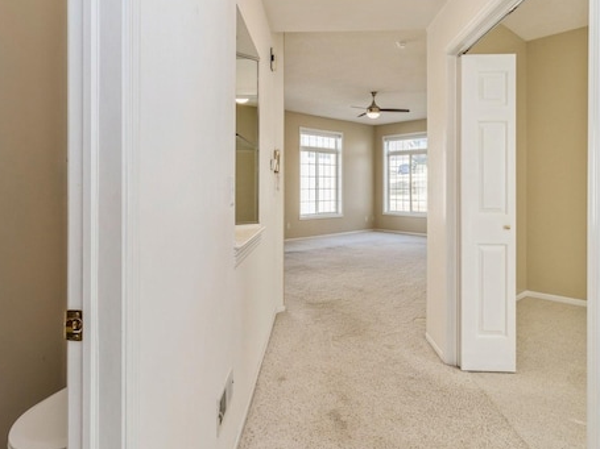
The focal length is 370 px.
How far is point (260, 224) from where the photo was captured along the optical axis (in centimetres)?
257

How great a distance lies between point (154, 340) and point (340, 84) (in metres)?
5.87

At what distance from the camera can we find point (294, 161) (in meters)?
8.26

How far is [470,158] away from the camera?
2572 millimetres

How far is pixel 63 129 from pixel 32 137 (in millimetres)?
143

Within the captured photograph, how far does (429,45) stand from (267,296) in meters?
2.41

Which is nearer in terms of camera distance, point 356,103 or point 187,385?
point 187,385

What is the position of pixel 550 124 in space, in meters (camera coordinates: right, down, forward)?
(2.69, -1.09, 4.06)

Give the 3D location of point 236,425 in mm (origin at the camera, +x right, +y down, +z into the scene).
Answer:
(-299, 935, 1793)

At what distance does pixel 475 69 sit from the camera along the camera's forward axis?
2527 mm

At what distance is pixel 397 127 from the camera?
31.1ft

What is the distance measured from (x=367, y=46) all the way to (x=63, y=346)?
13.8 feet

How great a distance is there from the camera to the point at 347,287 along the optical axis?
15.5 feet

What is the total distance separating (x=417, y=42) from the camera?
13.8 ft

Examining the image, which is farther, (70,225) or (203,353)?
(203,353)

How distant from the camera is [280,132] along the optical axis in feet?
11.7

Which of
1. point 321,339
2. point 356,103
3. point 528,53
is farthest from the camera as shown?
point 356,103

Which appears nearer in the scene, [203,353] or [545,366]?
[203,353]

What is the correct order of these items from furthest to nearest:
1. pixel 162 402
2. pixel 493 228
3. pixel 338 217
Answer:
pixel 338 217 > pixel 493 228 > pixel 162 402

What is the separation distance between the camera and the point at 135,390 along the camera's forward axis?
30.3 inches

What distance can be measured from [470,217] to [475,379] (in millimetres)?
1050

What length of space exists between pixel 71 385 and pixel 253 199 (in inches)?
71.8

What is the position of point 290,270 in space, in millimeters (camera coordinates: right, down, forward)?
(-144, 660, 5526)
